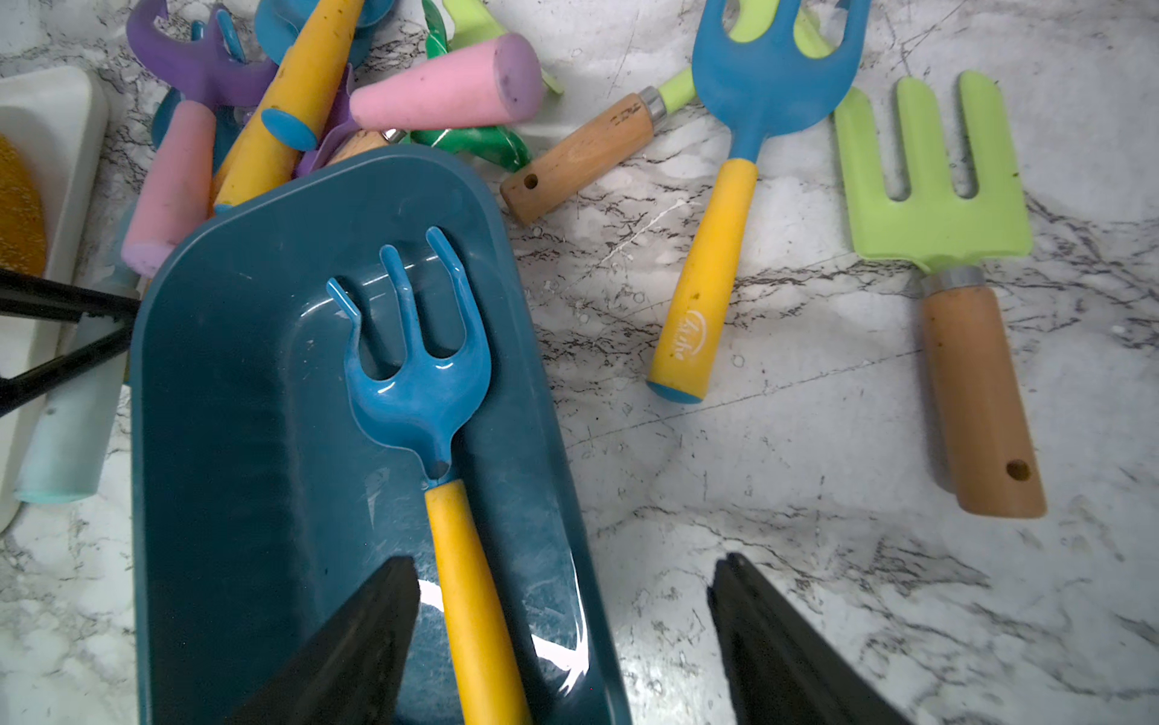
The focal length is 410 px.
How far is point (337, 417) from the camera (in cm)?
21.8
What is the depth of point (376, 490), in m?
0.207
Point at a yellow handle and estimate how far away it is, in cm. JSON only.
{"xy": [690, 338], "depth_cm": 17.1}
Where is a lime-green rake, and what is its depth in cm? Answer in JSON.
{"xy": [939, 230], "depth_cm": 17.9}
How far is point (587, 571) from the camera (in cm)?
12.6
